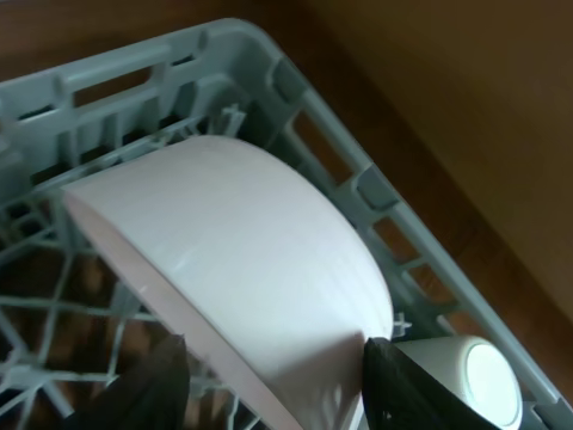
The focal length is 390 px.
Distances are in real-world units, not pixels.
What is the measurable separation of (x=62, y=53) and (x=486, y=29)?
1.200 feet

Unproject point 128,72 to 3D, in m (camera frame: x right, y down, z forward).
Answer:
(-0.093, -0.084, 0.224)

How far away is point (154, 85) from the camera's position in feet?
0.807

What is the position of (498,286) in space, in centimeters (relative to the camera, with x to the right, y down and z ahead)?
(22.7, 7.6, 41.9)

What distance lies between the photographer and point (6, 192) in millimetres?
220

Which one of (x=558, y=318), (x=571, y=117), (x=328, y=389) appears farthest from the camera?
(x=558, y=318)

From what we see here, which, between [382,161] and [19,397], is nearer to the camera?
[19,397]

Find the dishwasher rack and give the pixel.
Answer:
[135, 78]

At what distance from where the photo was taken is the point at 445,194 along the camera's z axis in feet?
1.435

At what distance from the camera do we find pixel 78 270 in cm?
23.7

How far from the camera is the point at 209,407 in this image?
9.54 inches

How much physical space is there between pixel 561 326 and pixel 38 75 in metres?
0.534

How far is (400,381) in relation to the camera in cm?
7.1

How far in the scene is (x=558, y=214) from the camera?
1.292 ft

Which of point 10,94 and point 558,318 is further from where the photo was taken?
point 558,318

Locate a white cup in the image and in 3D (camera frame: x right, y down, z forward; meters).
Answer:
(482,373), at (0.116, 0.094, 0.232)

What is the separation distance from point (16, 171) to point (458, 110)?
394 millimetres

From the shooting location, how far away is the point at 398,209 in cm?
26.1

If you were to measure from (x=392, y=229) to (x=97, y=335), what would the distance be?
0.701 ft
